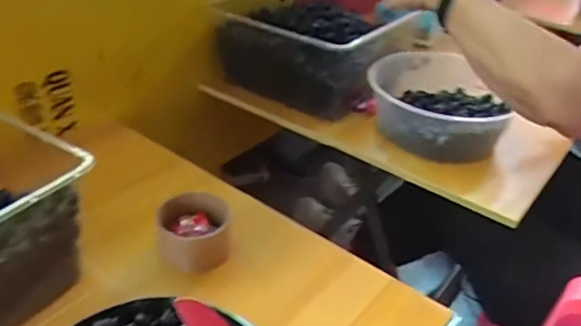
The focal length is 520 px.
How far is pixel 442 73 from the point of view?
0.92 m

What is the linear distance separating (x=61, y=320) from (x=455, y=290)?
0.96m

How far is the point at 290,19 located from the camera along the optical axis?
0.95 metres

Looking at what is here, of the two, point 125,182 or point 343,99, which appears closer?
point 125,182

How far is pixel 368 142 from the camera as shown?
795 millimetres

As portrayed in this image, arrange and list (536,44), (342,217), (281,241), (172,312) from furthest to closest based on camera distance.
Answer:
(342,217) → (281,241) → (536,44) → (172,312)

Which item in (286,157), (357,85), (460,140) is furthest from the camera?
(286,157)

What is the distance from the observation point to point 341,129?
2.629ft

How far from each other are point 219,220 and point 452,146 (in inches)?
14.21

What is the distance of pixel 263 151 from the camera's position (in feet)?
5.02

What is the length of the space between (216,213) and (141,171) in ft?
0.74

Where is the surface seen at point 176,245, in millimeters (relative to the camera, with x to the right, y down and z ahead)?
(-122, 89, 559)

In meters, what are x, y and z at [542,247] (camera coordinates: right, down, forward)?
(0.390, 0.130, 0.809)

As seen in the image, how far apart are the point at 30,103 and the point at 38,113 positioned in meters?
0.02

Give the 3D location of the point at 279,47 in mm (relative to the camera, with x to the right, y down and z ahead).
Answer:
(-19, -191, 863)

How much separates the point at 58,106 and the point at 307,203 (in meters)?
0.66

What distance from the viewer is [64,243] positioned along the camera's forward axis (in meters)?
0.51

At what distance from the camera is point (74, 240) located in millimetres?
516

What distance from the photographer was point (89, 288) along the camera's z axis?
1.826 feet

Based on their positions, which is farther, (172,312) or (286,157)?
(286,157)

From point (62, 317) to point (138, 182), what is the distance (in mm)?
293

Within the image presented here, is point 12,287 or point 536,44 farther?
point 536,44

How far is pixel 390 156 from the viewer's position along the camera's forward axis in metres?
0.78
